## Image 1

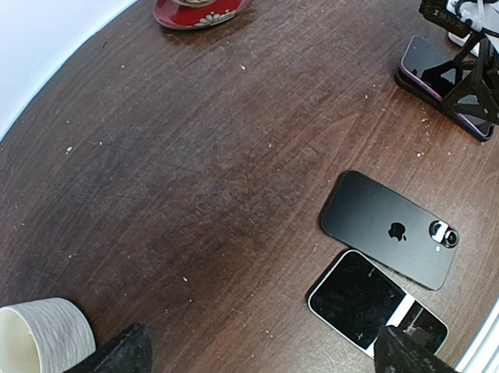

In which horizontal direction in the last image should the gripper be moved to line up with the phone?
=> right
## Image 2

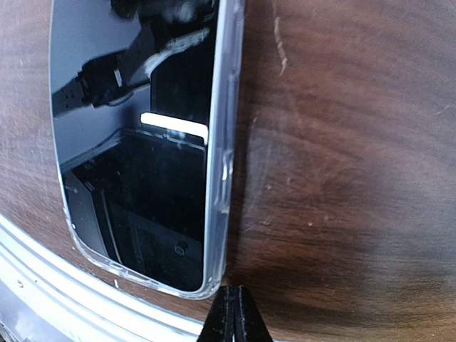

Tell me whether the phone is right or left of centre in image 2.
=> left
